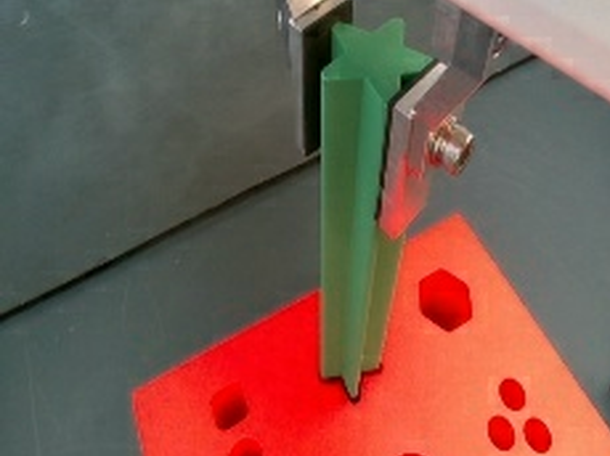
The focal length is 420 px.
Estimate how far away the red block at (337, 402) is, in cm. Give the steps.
Actual span ≈ 25.2 cm
Opposite edges: (136, 402), (587, 402)
Span in pixels = 587 - 136 = 451 px
Depth = focal length * actual span / span in pixels = 420 * 25.2 / 451 = 23.5 cm
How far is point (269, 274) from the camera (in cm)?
32.8
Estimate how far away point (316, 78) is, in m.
0.134
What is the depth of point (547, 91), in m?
0.452
